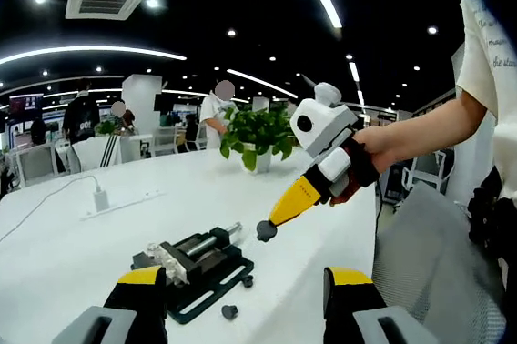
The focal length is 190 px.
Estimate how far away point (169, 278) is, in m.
0.204
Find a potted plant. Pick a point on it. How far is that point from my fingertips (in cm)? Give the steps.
Where the fingertips would meet: pixel (246, 277), depth ≈ 11.6 cm
Potted plant: pixel (259, 134), depth ≈ 74.8 cm
Forward = object depth - fingertip depth = 74.8 - 11.6 = 63.2 cm
Right of the fingertips ≈ 7.1 cm
Down from the fingertips ≈ -27.2 cm
Straight-line distance = sqrt(forward^2 + right^2 + down^2) = sqrt(63.2^2 + 7.1^2 + (-27.2)^2) = 69.2 cm
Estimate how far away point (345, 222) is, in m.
0.441
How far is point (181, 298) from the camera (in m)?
0.207
